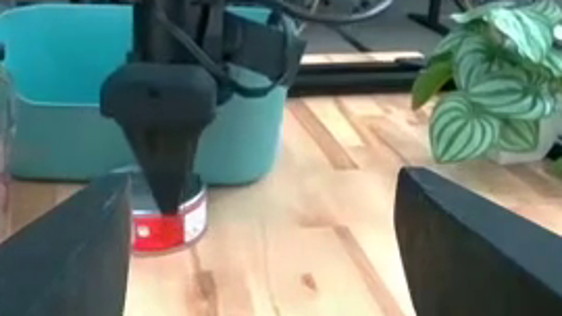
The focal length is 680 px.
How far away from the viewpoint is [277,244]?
0.49 metres

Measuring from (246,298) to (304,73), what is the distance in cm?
45.5

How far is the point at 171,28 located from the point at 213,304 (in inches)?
6.69

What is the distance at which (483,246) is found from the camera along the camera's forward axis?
85mm

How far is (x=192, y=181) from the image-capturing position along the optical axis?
1.605ft

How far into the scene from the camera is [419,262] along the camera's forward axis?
0.10 meters

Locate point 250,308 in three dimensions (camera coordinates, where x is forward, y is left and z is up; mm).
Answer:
(423, 20, -91)

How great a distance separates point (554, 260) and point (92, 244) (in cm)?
5.2

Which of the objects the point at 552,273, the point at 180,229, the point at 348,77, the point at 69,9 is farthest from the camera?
the point at 348,77

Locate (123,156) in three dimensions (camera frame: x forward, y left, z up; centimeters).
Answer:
(56.4, 13.3, 0.1)

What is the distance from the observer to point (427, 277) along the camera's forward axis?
10.0cm

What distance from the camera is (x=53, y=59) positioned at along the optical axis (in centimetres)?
68.7

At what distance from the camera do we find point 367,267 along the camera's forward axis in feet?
1.55

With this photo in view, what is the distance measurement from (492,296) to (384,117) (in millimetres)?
673

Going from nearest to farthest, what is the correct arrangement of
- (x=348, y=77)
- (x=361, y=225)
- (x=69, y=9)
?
(x=361, y=225)
(x=69, y=9)
(x=348, y=77)

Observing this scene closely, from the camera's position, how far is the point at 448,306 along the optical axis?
9.5 centimetres

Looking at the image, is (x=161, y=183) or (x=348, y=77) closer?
(x=161, y=183)

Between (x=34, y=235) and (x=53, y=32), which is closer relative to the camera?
(x=34, y=235)

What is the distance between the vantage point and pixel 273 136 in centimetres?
57.3

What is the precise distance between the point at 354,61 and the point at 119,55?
326mm

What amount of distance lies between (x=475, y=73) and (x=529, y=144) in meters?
0.07

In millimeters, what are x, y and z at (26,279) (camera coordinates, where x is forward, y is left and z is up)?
(69, 26, -12)

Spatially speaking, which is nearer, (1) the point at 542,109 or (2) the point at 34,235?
(2) the point at 34,235
